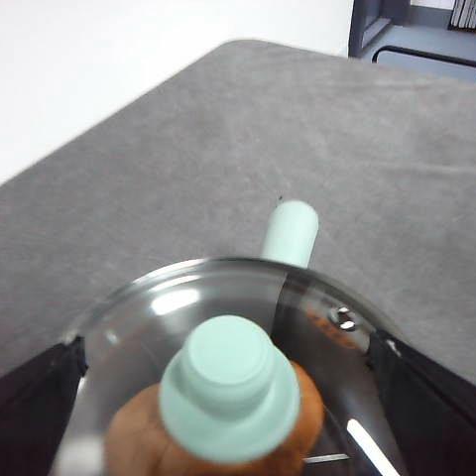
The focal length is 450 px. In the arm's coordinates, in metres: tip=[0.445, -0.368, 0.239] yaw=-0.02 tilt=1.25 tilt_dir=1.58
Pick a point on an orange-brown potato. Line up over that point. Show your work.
Orange-brown potato: at (139, 446)
Going straight down, the gripper lands at: (238, 393)
Offset right in the picture ~ -0.041 m
Offset up in the picture ~ 0.005 m (as if seen from straight overhead; perspective puts the point's pixel below the landing spot)
Picture right, in the arm's axes = (cos(yaw), sin(yaw)) = (cos(-0.02), sin(-0.02)) = (1.000, -0.020)
Picture up, in the arm's axes = (-sin(yaw), cos(yaw)) = (0.020, 1.000)
Move = offset right * picture right + offset up * picture up = -0.041 * (1.000, -0.020) + 0.005 * (0.020, 1.000) = (-0.041, 0.006) m
Target = tip + move = (0.445, -0.368) + (-0.041, 0.006) = (0.404, -0.362) m
Distance to move = sqrt((-0.041)**2 + 0.006**2) = 0.041 m
Already lined up (within 0.02 m)? 0.041 >= 0.02, so no
